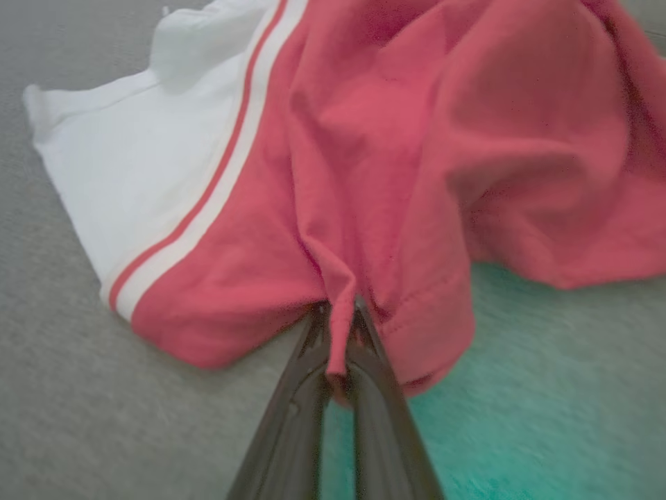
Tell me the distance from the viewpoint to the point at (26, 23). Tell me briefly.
About 10.4 inches.
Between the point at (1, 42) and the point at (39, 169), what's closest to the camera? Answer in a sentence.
The point at (39, 169) is in front.
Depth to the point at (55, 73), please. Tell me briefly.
Looks like 8.2 inches.
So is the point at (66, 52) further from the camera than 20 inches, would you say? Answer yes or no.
no
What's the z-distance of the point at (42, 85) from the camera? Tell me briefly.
Depth: 7.9 inches.
